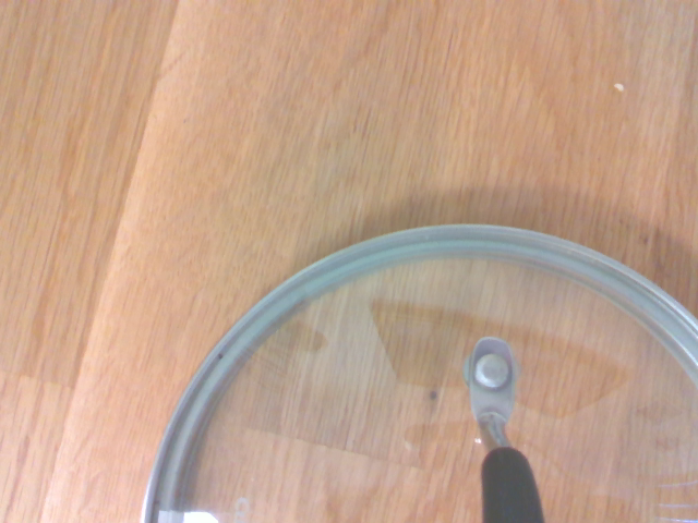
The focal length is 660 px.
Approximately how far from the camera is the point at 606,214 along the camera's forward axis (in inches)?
7.05

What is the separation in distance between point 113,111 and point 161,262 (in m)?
0.045

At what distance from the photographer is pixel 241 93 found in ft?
0.612

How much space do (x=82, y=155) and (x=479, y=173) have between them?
11.2cm

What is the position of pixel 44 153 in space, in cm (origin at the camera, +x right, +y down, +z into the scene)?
(-8.7, -2.9, 19.0)

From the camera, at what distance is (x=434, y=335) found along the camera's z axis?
18.1 cm

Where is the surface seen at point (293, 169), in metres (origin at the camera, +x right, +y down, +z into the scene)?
(-0.016, -0.024, 0.185)

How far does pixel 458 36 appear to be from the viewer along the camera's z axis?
18.2 centimetres

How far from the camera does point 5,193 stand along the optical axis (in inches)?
7.48

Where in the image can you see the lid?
(361, 382)

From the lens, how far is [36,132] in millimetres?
190

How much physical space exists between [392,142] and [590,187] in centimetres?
5.5

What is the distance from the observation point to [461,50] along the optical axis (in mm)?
183

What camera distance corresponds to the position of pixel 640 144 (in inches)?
7.07

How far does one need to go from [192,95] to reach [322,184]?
0.147ft
